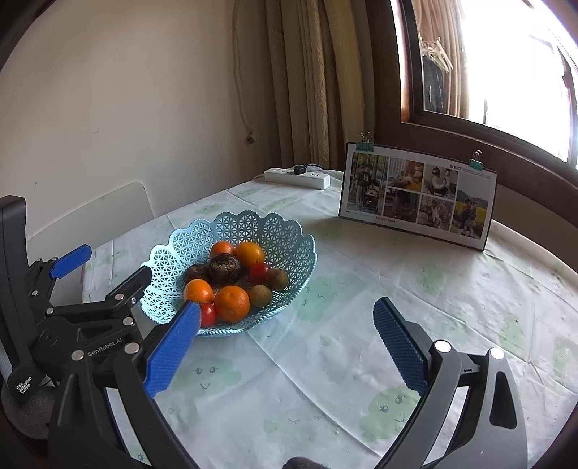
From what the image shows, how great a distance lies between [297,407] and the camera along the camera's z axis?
0.485 ft

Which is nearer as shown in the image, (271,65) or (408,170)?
(408,170)

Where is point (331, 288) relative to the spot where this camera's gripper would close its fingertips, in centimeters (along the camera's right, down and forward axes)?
(5.3, 2.5, 13.7)

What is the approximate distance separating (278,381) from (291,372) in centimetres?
1.5

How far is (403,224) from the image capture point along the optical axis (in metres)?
0.36

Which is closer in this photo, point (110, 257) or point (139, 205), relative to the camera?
point (110, 257)

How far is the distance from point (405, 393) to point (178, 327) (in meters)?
0.19

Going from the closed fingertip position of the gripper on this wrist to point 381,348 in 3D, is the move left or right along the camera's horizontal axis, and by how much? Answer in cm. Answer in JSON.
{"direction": "right", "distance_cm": 9.3}

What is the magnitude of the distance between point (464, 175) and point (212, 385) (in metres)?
0.46

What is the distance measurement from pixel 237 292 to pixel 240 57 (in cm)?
90.9

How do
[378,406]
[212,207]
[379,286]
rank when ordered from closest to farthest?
[378,406] < [379,286] < [212,207]

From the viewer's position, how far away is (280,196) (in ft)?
1.69

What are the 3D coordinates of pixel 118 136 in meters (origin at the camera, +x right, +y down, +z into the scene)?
(-0.570, -0.345, 0.530)

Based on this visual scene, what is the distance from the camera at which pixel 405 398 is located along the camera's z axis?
0.14 m

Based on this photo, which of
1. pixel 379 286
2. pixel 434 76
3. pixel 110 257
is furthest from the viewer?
pixel 434 76

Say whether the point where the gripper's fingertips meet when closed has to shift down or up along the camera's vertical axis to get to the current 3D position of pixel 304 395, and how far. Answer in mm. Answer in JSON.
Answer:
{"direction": "down", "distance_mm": 99}

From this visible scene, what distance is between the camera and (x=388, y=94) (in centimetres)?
62.8

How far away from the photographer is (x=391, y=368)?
16.6 cm

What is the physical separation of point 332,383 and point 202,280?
182mm

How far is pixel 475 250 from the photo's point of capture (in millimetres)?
288

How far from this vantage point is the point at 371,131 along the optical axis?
75.7 cm

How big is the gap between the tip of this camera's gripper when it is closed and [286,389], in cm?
10.3

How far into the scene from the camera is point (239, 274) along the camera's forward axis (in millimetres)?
275

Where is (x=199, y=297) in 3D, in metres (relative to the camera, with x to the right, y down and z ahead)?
(-0.096, 0.064, 0.225)

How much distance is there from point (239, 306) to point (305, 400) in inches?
4.51

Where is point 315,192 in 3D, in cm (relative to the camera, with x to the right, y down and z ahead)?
(6.9, -11.0, 52.2)
